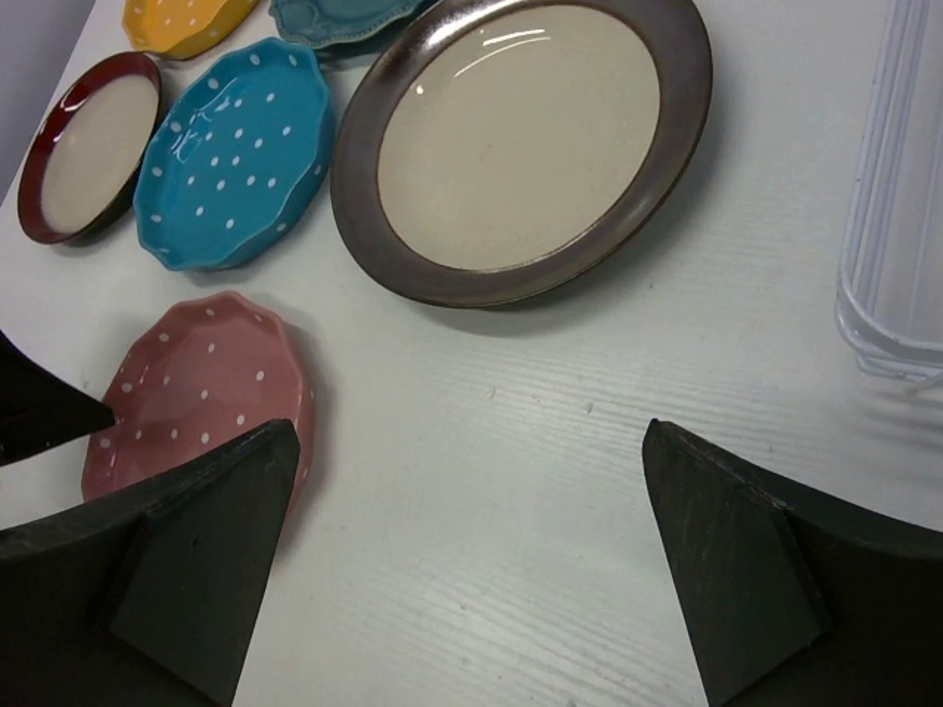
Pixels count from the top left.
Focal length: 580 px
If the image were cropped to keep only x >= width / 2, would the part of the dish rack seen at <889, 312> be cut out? no
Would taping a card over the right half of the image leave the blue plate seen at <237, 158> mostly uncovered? yes
